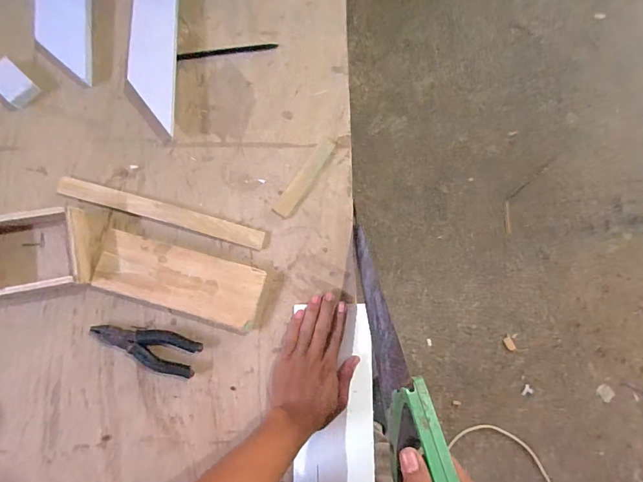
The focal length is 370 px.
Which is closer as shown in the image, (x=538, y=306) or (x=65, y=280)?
(x=65, y=280)

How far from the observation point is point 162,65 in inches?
21.72

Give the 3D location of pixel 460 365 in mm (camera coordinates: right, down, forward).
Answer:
(489, 437, 1313)

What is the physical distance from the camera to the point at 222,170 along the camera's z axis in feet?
1.817

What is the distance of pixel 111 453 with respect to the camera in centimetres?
50.2

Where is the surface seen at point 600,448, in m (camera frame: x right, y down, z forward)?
(0.959, 0.715, 1.286)

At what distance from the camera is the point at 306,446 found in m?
0.521

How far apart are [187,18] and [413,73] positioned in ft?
3.482

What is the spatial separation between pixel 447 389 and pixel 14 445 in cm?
118.8

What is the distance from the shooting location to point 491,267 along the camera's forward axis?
1.366 metres

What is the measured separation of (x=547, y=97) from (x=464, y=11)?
46.2 centimetres

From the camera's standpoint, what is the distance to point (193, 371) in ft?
1.698

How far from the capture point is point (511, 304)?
4.429ft

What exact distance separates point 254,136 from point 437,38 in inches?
46.63

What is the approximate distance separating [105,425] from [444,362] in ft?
3.588

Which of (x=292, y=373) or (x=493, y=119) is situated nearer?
(x=292, y=373)

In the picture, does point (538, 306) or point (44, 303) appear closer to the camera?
point (44, 303)

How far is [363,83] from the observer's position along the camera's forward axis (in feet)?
4.797

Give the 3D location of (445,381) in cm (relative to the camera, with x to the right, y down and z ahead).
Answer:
(43.1, 48.9, 130.1)

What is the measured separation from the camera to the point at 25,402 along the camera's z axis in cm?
49.4

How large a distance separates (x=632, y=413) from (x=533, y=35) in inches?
57.72
